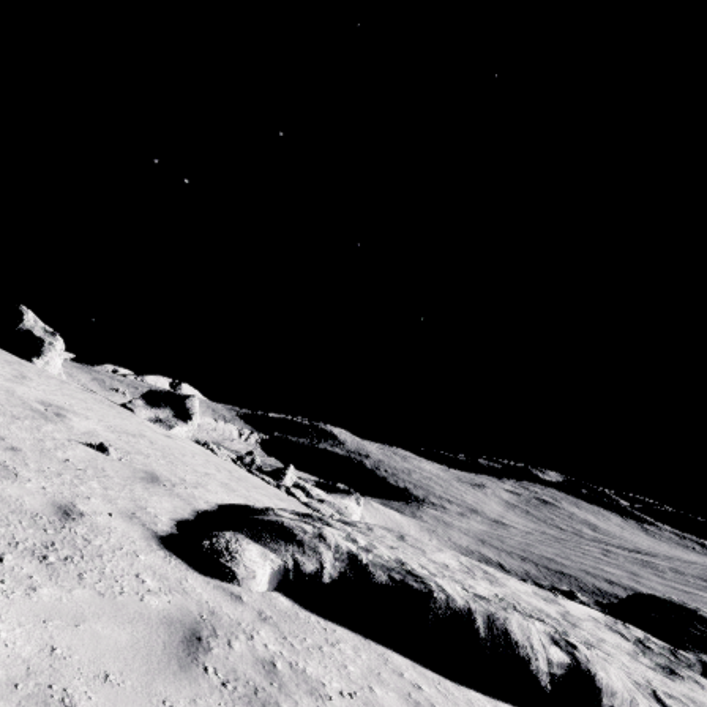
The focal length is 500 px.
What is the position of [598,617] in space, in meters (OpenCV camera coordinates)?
(8.11, 8.79, 15.06)

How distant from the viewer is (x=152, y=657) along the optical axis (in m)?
3.64

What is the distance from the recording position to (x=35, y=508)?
5.38m

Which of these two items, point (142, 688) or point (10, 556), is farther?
point (10, 556)

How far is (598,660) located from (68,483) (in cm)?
856

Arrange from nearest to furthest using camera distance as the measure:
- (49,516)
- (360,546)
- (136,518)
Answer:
(49,516) < (136,518) < (360,546)

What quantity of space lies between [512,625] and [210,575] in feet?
15.2

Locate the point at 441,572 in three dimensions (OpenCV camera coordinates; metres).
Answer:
(2.38, 5.96, 12.79)

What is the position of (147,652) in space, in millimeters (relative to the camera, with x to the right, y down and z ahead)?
(-1534, 2268, 3676)

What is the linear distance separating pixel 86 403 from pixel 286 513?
9385 millimetres

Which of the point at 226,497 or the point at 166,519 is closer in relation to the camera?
the point at 166,519

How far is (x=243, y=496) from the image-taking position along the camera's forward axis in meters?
12.8

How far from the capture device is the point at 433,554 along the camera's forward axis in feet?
48.4

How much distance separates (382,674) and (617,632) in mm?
12763

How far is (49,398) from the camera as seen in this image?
12812mm

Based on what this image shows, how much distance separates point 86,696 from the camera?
2.93 meters

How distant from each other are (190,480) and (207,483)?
822mm

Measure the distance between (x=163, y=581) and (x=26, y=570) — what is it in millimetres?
1332

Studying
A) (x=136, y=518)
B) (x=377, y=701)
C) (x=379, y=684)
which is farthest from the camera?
(x=136, y=518)

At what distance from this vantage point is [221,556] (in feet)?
20.0

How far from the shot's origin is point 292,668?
4.47 meters

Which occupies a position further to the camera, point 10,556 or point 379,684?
point 379,684

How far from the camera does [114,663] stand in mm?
3369
